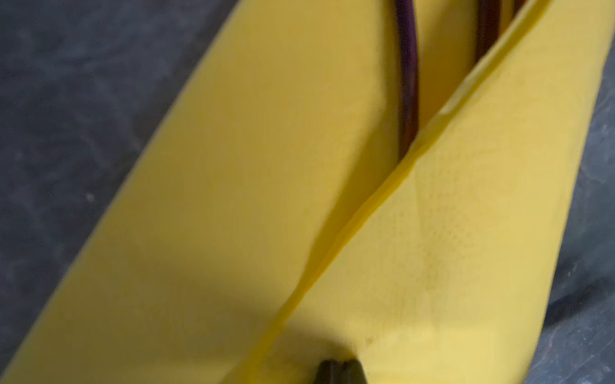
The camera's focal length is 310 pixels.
Tell me how far into the scene the surface at column 132, row 340 sits, measured from the camera. (Unit: millimeters) A rough figure will do. Return JSON. Answer: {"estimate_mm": 68}
Range to the surface at column 382, row 66 (millimeters)? A rough figure will do. Return JSON. Answer: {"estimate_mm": 62}
Range to the surface at column 295, row 116 (millimeters)? A rough figure will do. Return JSON. Answer: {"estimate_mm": 61}
